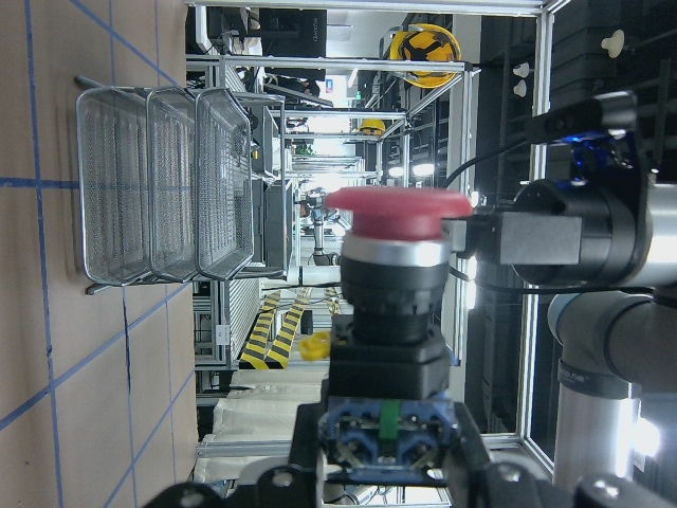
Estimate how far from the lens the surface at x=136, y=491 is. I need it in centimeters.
~87.7 cm
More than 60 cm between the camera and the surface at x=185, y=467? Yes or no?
yes
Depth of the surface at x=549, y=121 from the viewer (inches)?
~14.1 in
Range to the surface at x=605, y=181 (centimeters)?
~34.4 cm
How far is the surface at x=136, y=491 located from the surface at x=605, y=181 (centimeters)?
~90.6 cm
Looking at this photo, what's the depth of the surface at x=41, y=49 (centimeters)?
~55.8 cm
